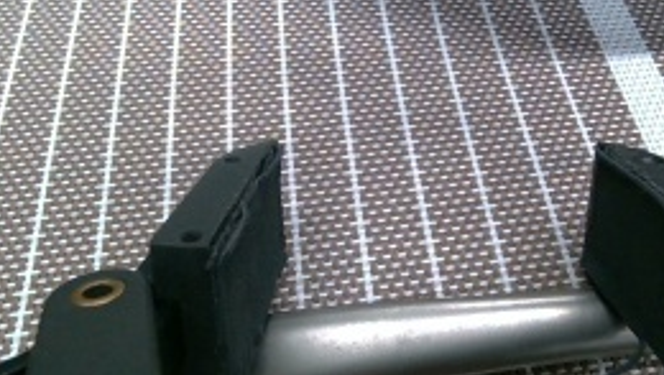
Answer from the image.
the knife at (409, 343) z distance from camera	94 millimeters
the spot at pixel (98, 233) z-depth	114 millimeters
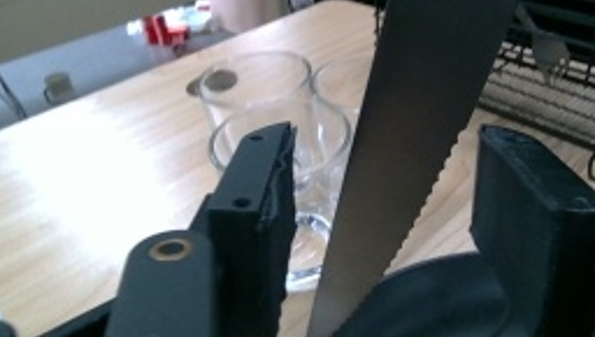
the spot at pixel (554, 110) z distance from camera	387 millimeters
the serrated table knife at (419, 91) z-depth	83 millimeters
